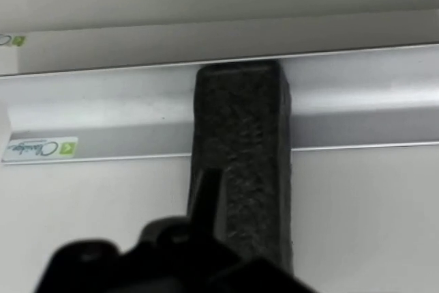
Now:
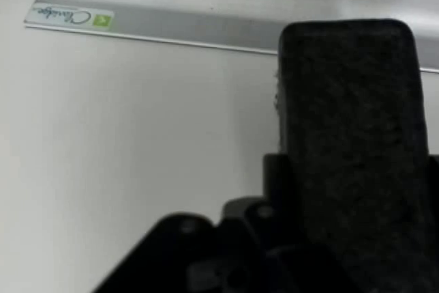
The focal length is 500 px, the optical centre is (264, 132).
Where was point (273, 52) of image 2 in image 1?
hidden
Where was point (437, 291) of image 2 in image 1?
moved
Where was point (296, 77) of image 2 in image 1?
moved
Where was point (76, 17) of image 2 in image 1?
[45, 149]
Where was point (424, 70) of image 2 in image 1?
[367, 146]
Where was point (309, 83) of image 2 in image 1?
moved
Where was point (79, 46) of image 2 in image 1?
[50, 176]
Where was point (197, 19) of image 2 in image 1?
[152, 131]
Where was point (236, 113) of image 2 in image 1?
hidden
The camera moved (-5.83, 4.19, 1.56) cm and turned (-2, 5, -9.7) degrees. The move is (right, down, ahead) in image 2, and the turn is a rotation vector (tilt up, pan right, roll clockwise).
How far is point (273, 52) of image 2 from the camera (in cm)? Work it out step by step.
In image 1: hidden, so can't triangulate
Depth by eye ≈ 29.2 cm
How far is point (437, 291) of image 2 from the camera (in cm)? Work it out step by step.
In image 1: it moved, so can't triangulate
Depth by eye ≈ 14.1 cm
